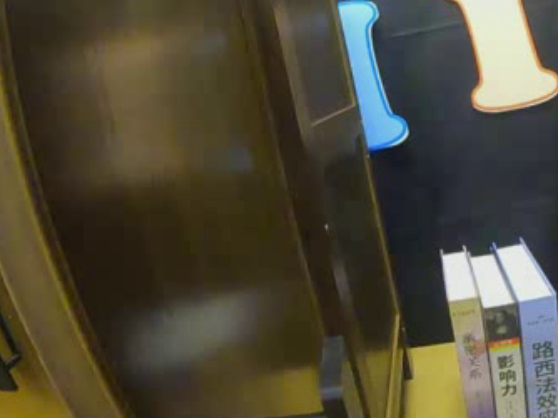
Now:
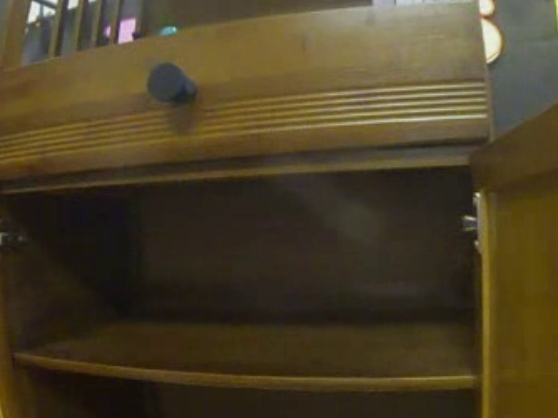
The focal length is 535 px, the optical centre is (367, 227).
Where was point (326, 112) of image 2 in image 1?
out of view
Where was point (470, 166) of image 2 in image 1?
out of view
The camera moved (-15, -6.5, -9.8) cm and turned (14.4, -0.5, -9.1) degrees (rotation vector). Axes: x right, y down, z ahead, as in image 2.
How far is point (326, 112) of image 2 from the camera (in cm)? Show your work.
In image 1: out of view, so can't triangulate
Depth ≈ 44.0 cm
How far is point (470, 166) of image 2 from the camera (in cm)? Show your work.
In image 1: out of view, so can't triangulate
Depth ≈ 42.9 cm
